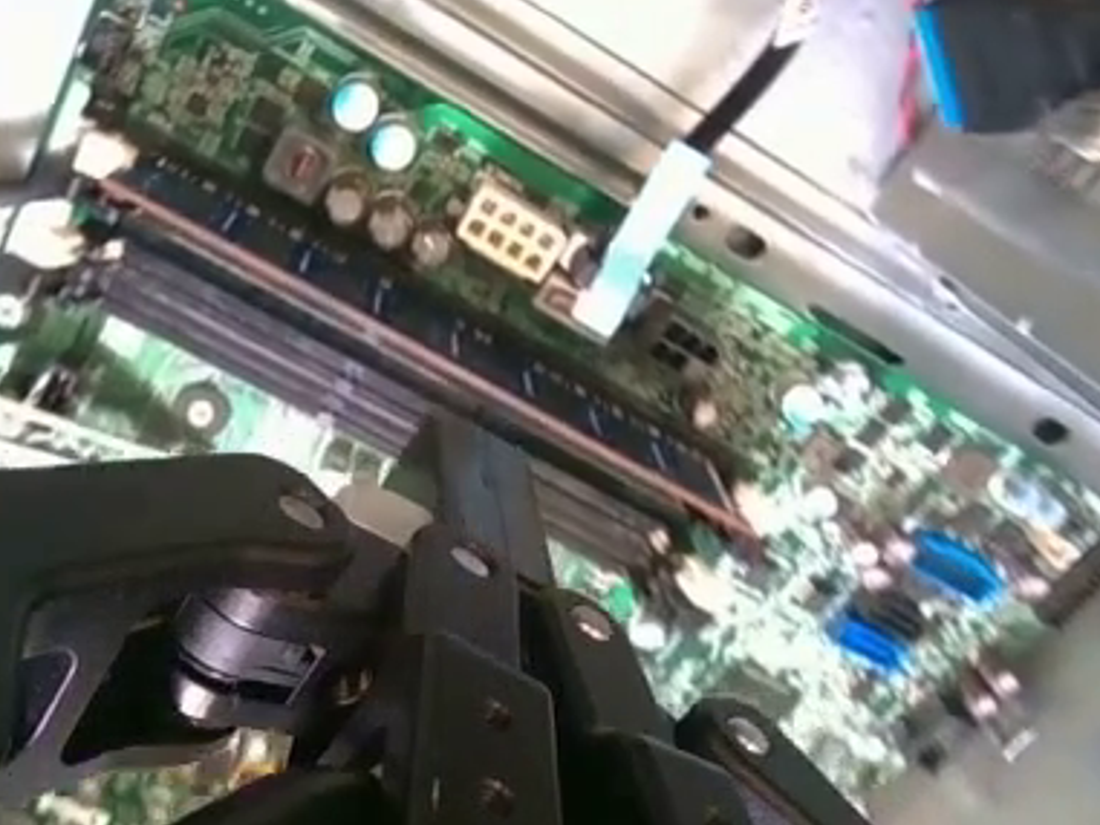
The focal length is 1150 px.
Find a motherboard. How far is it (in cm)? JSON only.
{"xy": [313, 258], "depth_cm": 20.7}
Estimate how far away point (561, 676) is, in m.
0.114
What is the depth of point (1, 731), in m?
0.070
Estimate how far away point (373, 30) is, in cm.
21.4
